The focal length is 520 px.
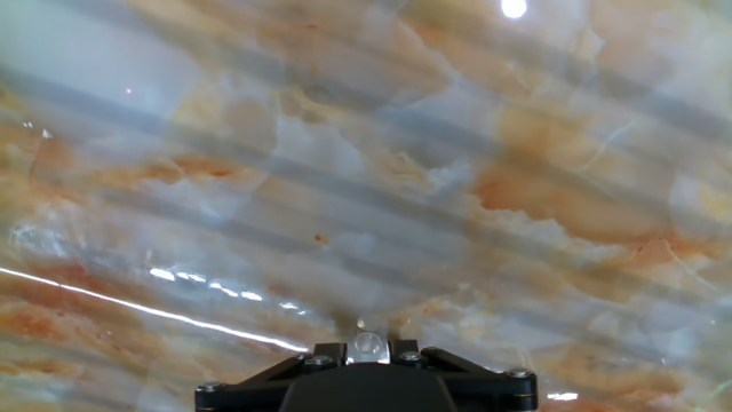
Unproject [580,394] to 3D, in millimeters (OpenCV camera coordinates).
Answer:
(123, 106, 304)

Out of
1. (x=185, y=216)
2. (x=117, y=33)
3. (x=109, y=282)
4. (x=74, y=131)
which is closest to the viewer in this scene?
(x=117, y=33)

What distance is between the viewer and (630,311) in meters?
0.264

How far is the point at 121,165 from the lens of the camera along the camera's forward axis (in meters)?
0.221

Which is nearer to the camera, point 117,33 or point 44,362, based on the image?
point 117,33

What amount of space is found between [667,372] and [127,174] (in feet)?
0.981

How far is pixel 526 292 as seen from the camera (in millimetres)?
258

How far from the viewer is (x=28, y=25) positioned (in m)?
0.188

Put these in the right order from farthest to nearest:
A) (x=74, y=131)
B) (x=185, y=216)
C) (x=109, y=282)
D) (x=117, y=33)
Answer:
(x=109, y=282) → (x=185, y=216) → (x=74, y=131) → (x=117, y=33)

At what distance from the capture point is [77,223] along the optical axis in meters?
0.239

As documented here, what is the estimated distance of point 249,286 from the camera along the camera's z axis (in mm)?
260

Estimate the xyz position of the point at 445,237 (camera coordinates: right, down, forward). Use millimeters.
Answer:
(35, 11, 240)

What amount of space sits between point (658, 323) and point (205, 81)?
248 millimetres

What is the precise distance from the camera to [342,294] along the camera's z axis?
26.2 cm

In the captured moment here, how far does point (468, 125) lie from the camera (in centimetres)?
20.7

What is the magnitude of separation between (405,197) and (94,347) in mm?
197

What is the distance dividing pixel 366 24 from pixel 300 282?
0.129 meters

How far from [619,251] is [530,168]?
2.58 inches

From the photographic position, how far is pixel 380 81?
0.197m

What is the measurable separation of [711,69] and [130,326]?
0.293m

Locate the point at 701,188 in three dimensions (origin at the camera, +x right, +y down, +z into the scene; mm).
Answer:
(141, -11, 221)

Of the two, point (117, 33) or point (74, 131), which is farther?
point (74, 131)

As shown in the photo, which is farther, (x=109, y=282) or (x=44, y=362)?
(x=44, y=362)
